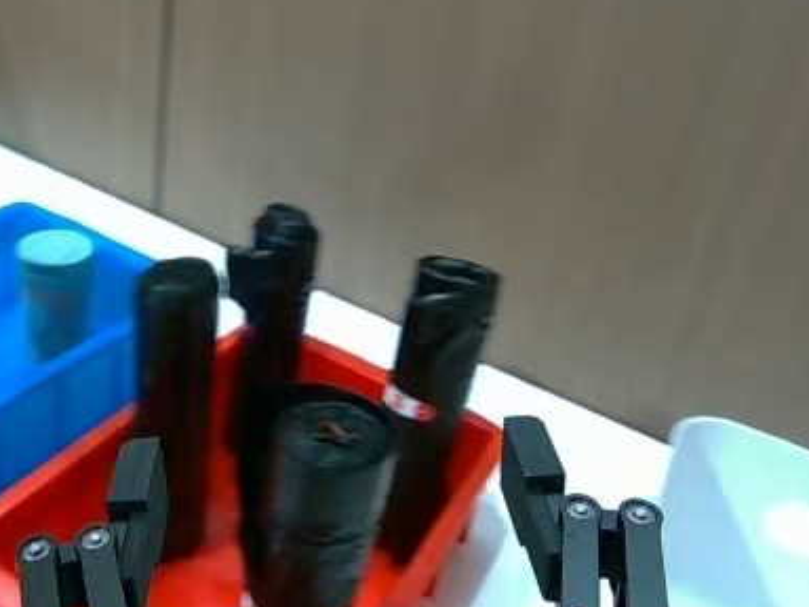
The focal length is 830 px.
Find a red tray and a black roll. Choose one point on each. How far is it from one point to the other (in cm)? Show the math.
Red tray: pixel (57, 498), depth ≈ 39.0 cm
Black roll: pixel (180, 287), depth ≈ 37.3 cm
Gap across the image ≈ 11.9 cm
Depth gap = 39.0 − 37.3 = 1.7 cm
Straight-line distance = √(gap across the image² + depth gap²) = √(11.9² + 1.7²) = 12.0 cm
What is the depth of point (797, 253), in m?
0.503
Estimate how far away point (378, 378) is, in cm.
49.2
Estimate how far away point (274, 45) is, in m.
0.662
